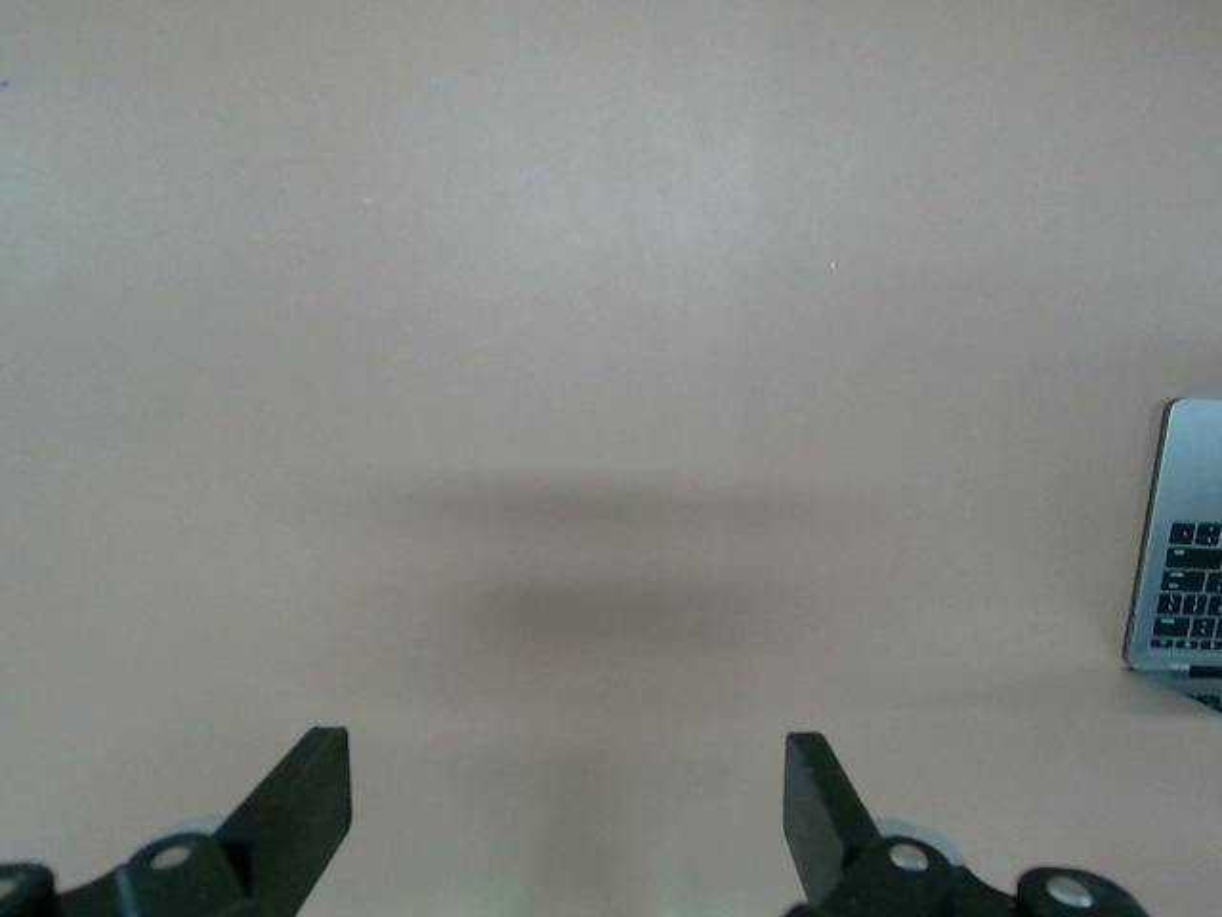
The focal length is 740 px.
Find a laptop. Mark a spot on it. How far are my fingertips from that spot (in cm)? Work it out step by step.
Where the fingertips would meet: pixel (570, 746), depth ≈ 16.4 cm
Laptop: pixel (1173, 640), depth ≈ 56.0 cm
Forward = object depth - fingertip depth = 56.0 - 16.4 = 39.6 cm
Right of the fingertips ≈ 43.5 cm
Down from the fingertips ≈ 7.1 cm
Distance = sqrt(forward^2 + right^2 + down^2) = sqrt(39.6^2 + 43.5^2 + 7.1^2) = 59.3 cm
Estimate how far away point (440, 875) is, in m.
0.616
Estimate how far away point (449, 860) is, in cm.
61.3
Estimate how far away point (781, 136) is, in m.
0.503
